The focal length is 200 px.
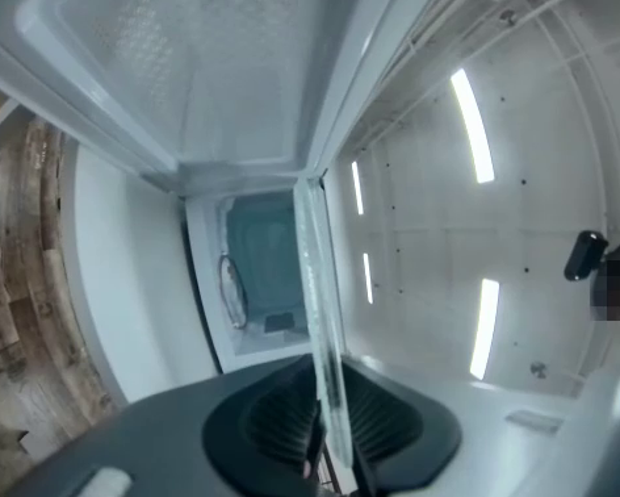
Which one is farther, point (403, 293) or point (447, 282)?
point (403, 293)

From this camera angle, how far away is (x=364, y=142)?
4488mm

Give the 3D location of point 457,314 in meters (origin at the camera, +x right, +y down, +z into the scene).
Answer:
(2.405, 1.065, 2.632)

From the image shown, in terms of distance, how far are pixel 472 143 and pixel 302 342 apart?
7.154 ft

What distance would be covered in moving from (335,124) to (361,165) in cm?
531.3

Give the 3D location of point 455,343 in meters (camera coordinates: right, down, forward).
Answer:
(2.453, 1.600, 2.642)

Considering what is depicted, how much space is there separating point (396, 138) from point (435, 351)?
4.434 metres

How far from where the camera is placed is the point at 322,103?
14.4 cm

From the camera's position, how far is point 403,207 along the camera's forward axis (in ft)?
12.643

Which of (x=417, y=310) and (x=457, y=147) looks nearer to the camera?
(x=457, y=147)

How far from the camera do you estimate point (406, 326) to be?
4.040 metres

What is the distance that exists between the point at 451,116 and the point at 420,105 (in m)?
0.669

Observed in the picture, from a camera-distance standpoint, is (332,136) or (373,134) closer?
(332,136)

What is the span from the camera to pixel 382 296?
195.91 inches

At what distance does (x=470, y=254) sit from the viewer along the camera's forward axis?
7.788 ft

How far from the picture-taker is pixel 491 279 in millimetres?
2028

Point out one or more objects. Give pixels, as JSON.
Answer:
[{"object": "plate", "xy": [315, 312]}]

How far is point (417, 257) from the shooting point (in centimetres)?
362.1
